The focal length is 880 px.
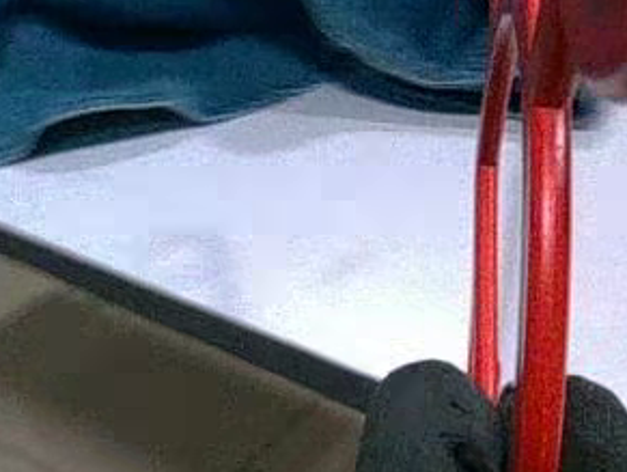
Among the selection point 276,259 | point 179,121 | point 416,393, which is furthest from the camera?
point 179,121

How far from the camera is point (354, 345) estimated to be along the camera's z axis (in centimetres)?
24.6

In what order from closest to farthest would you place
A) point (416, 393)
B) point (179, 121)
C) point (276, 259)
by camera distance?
point (416, 393)
point (276, 259)
point (179, 121)

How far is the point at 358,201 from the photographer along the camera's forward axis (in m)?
0.313

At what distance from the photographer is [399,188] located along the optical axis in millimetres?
318

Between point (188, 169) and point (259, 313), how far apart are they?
10.0 cm

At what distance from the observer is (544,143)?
0.242 ft

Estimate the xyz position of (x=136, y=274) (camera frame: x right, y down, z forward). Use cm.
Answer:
(-5.7, 1.3, 29.0)

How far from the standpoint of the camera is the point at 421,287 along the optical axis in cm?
26.6

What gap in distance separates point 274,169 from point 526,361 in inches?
10.73

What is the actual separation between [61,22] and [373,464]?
0.375 m

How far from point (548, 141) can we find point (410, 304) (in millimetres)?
188

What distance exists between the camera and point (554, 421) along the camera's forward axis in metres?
0.067

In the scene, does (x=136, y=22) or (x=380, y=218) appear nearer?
(x=380, y=218)

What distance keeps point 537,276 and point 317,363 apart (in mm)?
178

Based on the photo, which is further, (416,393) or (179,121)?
(179,121)

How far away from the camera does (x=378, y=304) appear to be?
0.260m

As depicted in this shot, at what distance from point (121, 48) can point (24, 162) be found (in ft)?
0.266

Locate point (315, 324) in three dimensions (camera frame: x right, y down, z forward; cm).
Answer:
(0.1, 2.6, 25.6)

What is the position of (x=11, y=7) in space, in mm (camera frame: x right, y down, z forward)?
(-128, -96, 403)

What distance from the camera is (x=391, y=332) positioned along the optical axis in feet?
0.816

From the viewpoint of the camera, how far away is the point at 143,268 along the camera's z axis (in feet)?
0.961
